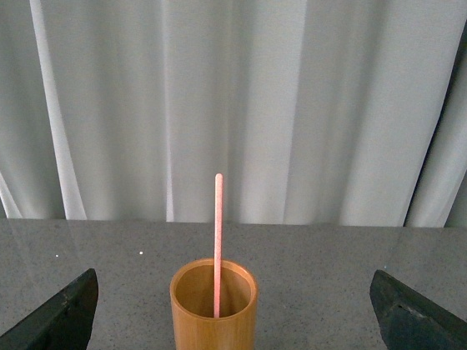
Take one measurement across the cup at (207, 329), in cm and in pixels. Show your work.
True span ~ 7.4 cm
Endpoints: (174, 329), (253, 329)
Apparent span = 253 - 174 = 79 px
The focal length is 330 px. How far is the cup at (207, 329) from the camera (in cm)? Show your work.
Depth = focal length * true span / apparent span = 330 * 7.4 / 79 = 30.9 cm
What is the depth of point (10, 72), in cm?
53.8
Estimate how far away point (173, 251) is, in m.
0.575
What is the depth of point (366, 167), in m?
0.585
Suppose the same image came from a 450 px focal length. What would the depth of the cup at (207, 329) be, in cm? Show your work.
Depth = focal length * true span / apparent span = 450 * 7.4 / 79 = 42.2 cm
